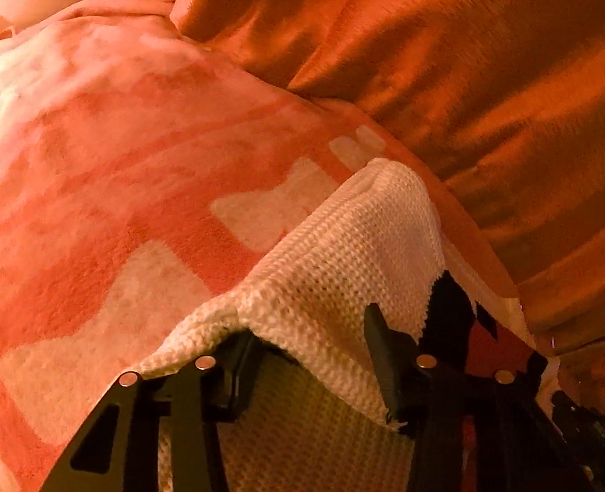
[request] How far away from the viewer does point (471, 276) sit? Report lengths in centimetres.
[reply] roughly 25.5 centimetres
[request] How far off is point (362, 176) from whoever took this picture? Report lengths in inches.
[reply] roughly 7.3 inches
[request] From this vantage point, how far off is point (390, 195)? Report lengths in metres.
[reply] roughly 0.171 metres
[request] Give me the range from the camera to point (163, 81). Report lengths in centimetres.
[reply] roughly 16.4 centimetres
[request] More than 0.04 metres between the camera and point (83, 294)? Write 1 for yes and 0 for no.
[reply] 1
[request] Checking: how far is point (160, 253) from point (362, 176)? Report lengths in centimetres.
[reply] roughly 14.1 centimetres
